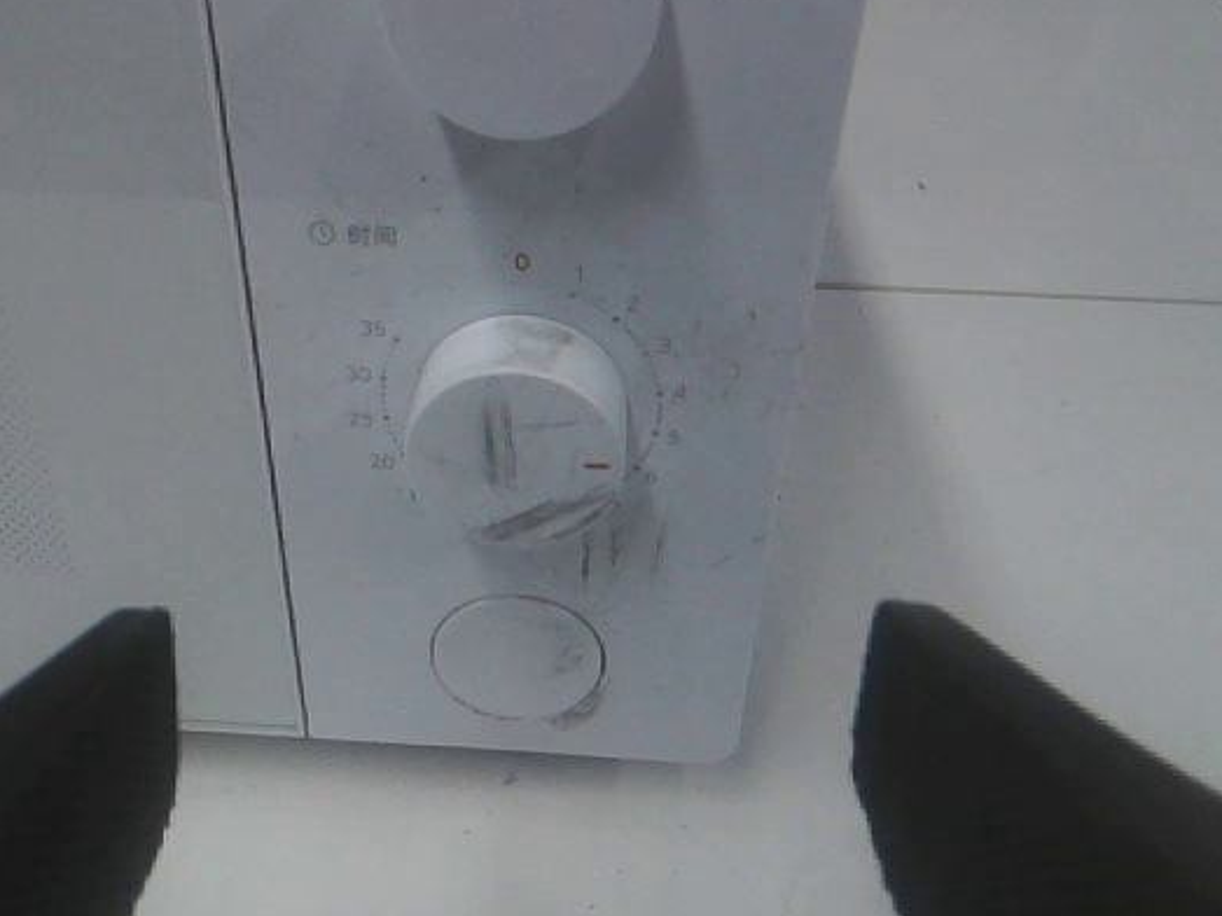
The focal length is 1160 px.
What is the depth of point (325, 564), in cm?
23.0
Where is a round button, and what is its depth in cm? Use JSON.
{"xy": [515, 655], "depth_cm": 23.9}
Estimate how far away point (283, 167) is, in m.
0.184
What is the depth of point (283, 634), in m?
0.241
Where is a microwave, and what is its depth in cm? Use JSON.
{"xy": [293, 258], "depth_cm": 19.3}
